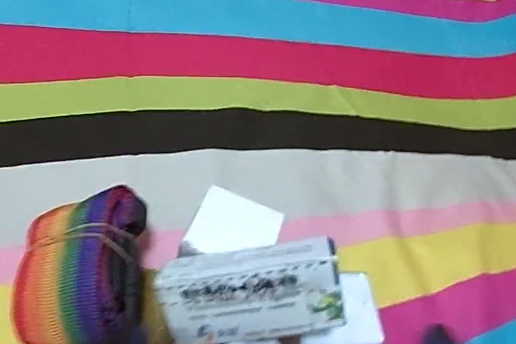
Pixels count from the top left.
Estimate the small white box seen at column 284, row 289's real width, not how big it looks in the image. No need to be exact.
4 centimeters

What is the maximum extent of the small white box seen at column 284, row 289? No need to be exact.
7 centimeters

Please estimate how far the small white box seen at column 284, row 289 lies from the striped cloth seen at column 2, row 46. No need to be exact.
30 centimeters

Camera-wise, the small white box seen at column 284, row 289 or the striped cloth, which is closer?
The small white box

